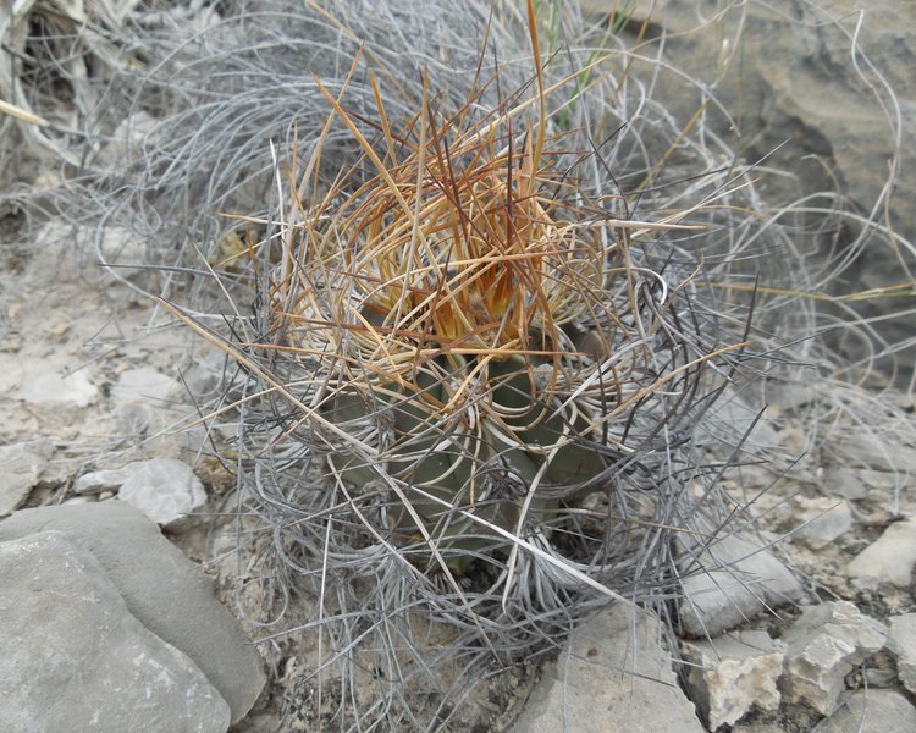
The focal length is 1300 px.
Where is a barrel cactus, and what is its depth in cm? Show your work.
Position in the image: (469, 341)
Opposite edges: (326, 92), (575, 583)
Size in the image = sqrt((575 - 326)^2 + (583 - 92)^2) = 551 px
Real size: about 19.6 cm
Depth = focal length * real size / size in the image = 1300 * 19.6 / 551 = 46.2 cm
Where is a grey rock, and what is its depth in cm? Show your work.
Position in the image: (611, 681)
Opposite edges: (516, 722), (669, 666)
Size in the image = sqrt((669 - 516)^2 + (722 - 666)^2) = 163 px
Real size: about 5.9 cm
Depth = focal length * real size / size in the image = 1300 * 5.9 / 163 = 47.1 cm
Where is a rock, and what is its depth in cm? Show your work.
Position in the image: (150, 488)
Opposite edges: (78, 478), (205, 496)
Size in the image = sqrt((205 - 78)^2 + (496 - 478)^2) = 128 px
Real size: about 5.3 cm
Depth = focal length * real size / size in the image = 1300 * 5.3 / 128 = 53.8 cm
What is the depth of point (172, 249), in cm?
64.5
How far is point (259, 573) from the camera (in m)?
0.510
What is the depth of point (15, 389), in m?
0.593
